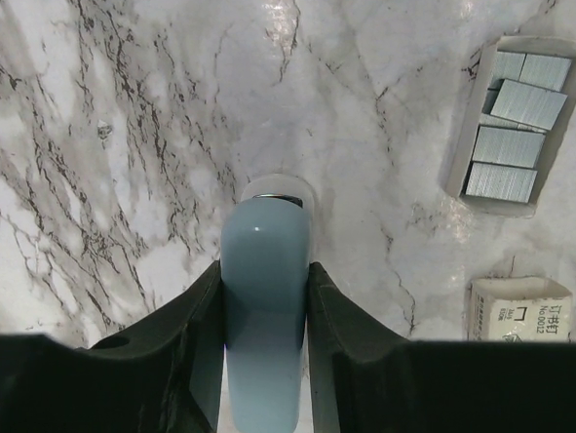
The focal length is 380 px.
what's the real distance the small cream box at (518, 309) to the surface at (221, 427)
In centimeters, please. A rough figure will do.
I'd say 16 centimeters.
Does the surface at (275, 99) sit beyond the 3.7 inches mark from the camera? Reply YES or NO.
YES
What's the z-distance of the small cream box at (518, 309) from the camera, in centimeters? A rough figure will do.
It's about 15 centimeters away.
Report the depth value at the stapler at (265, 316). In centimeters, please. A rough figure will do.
12 centimeters.
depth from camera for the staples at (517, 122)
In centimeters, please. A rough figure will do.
Depth: 13 centimeters.
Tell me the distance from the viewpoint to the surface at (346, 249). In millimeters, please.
About 166 millimeters.
